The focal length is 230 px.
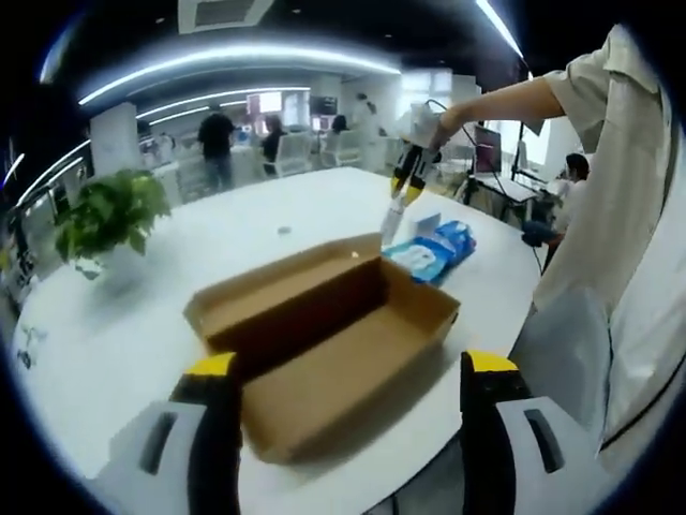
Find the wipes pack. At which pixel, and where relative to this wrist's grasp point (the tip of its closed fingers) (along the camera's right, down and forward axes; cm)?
(434, 251), offset (19.0, -6.0, 36.2)

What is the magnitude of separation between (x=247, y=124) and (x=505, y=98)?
3632mm

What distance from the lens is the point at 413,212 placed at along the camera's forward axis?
74.5 cm

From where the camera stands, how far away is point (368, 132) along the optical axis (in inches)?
134.05

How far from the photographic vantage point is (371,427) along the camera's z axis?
0.21 metres

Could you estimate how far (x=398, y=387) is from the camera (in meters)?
0.26

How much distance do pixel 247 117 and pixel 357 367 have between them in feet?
12.37

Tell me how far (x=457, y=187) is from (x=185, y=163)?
3433 mm

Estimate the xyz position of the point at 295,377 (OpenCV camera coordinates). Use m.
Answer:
(-0.075, 0.164, 0.268)

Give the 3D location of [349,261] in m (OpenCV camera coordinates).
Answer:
(-0.002, 0.011, 0.428)

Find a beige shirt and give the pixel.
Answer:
[631, 214]

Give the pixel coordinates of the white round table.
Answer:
[129, 344]

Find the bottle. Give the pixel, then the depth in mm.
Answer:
(392, 223), 465 mm

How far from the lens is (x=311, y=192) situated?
2.960ft

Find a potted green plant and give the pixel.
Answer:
(106, 214)

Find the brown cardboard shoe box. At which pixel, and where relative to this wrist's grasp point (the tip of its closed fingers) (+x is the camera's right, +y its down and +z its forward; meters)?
(332, 355), offset (-0.024, 0.092, 0.178)

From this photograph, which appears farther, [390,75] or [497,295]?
[390,75]

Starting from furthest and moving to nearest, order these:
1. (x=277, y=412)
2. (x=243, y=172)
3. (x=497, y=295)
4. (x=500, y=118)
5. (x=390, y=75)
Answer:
(x=390, y=75) > (x=243, y=172) > (x=497, y=295) > (x=500, y=118) > (x=277, y=412)

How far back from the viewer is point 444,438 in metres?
0.19

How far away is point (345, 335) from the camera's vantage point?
1.097 ft

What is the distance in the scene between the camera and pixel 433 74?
367.2cm

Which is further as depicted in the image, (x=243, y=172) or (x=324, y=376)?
(x=243, y=172)

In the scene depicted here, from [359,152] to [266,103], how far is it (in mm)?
1737
